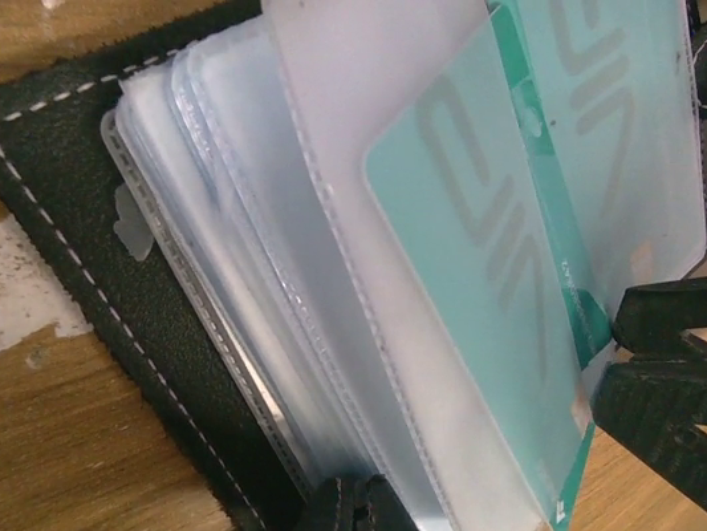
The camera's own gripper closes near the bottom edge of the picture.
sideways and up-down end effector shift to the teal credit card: 18 millimetres right and 57 millimetres up
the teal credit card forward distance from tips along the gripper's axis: 15 millimetres
